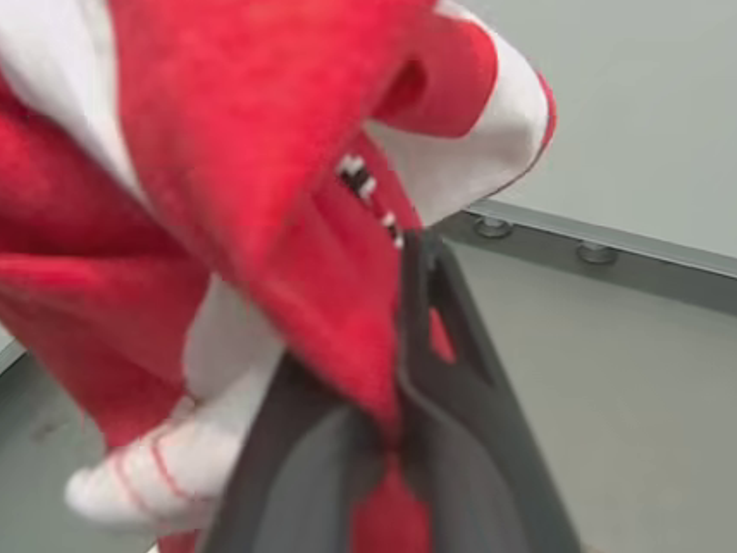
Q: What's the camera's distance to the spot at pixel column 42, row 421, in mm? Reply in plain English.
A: In this image, the depth of the spot at pixel column 42, row 421 is roughly 735 millimeters.
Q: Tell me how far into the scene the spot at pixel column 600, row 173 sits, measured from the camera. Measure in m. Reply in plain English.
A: The distance from the camera to the spot at pixel column 600, row 173 is 0.681 meters.
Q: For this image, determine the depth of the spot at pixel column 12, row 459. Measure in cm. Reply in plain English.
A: The estimated depth of the spot at pixel column 12, row 459 from the camera is 70.7 centimeters.
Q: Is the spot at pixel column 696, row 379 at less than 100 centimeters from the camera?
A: yep
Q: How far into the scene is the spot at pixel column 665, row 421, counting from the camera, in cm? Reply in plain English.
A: In this image, the depth of the spot at pixel column 665, row 421 is roughly 67.4 centimeters.
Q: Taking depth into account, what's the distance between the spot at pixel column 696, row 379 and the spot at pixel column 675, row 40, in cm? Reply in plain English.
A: The Euclidean distance from the spot at pixel column 696, row 379 to the spot at pixel column 675, row 40 measures 28.2 centimeters.
